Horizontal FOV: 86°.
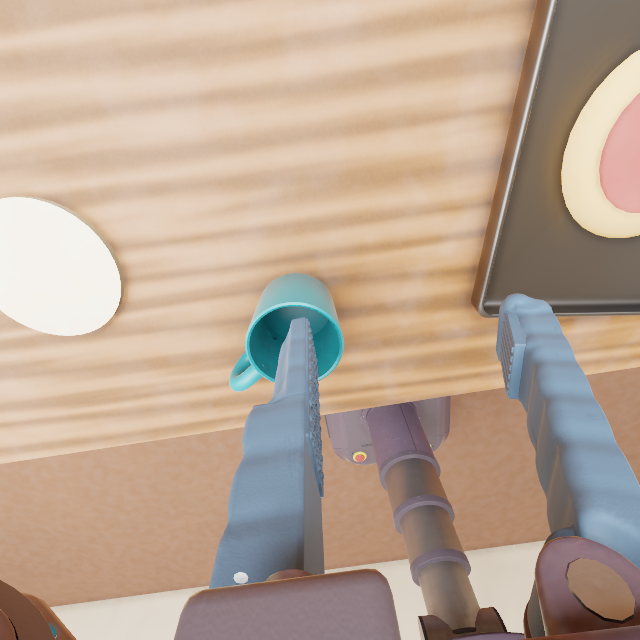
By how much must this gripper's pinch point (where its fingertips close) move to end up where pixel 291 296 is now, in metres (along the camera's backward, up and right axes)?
(0.002, 0.027, -0.013)

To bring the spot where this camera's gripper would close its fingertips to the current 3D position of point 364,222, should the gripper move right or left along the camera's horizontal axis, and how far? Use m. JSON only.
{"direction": "right", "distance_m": 0.034}

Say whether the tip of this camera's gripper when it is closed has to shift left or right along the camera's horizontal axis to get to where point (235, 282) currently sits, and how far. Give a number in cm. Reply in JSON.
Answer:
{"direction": "left", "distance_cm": 5.9}

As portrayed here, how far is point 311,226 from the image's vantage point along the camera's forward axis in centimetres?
23.3

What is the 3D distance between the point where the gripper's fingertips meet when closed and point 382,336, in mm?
90

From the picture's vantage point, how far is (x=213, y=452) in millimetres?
1430

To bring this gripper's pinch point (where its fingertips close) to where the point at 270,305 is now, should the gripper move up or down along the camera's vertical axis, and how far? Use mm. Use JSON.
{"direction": "up", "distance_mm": 22}

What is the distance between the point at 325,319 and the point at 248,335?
7.6cm

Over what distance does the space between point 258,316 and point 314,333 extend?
7.7 cm

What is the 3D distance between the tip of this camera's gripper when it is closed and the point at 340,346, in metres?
0.017

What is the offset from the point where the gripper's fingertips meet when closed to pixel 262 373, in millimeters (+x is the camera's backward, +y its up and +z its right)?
(-10, -20, -33)

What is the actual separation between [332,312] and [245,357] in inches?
3.33

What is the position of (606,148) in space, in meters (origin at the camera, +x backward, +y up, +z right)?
(-0.206, 0.104, 0.174)

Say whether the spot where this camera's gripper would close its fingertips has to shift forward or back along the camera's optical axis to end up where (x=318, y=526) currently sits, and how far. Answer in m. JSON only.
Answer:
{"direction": "back", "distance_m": 0.091}

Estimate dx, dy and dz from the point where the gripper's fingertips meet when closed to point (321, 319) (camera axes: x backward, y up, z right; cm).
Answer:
(-5.6, 1.4, 0.5)

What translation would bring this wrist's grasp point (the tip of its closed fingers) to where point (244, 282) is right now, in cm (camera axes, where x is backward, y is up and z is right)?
(-4.6, 4.1, -5.2)

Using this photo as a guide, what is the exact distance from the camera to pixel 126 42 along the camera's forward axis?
18.4cm

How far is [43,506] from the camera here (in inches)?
60.66

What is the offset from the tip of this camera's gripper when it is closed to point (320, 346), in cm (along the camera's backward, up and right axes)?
(-4.2, -0.6, 0.4)

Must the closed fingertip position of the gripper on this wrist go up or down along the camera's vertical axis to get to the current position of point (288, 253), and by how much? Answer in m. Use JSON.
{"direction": "up", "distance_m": 0.061}
